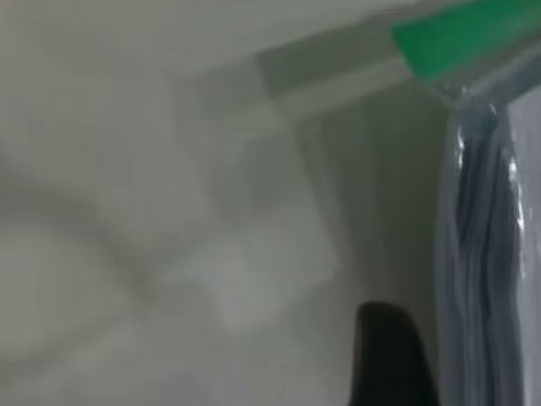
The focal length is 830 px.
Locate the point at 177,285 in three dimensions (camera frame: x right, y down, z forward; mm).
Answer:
(-18, 16, 166)

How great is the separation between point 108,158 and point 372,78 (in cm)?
7.7

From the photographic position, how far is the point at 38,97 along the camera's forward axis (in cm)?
15.4

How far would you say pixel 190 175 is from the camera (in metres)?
0.17

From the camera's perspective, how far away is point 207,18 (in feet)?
0.59

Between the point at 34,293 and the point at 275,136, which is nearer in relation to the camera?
the point at 34,293

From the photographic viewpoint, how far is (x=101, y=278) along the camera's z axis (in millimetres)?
157

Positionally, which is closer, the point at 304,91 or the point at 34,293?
the point at 34,293

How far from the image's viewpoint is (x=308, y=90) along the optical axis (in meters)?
0.19

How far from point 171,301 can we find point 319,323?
3.8 cm

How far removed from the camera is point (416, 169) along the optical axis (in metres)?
0.21

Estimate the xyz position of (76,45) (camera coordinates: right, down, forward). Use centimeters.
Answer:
(-3.7, -3.1, 16.0)

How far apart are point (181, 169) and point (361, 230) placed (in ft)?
0.17

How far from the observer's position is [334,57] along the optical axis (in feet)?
0.65

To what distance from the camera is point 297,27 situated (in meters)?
0.19

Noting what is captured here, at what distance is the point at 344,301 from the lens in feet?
0.64

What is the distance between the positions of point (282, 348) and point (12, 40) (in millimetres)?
84

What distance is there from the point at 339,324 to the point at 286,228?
28 millimetres

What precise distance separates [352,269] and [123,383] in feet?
0.21

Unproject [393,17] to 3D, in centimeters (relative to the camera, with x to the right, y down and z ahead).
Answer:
(3.1, -4.7, 21.2)

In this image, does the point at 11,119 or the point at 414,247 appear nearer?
the point at 11,119
